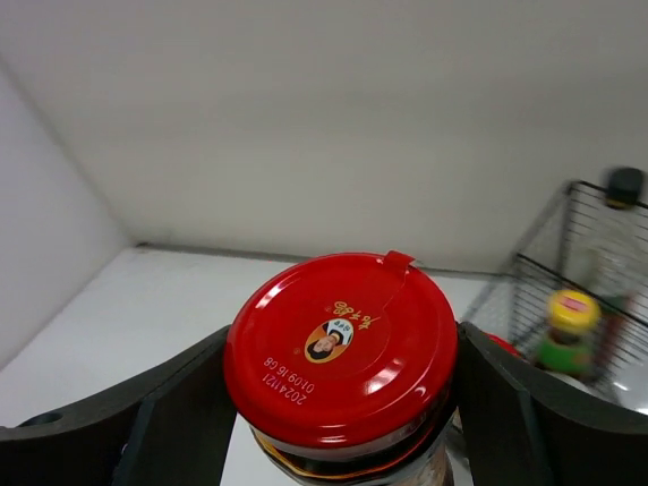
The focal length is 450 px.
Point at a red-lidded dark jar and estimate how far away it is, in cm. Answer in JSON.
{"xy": [341, 354], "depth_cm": 11.3}
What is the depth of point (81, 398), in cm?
65.0
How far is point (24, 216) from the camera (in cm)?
74.6
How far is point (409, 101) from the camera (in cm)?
54.7
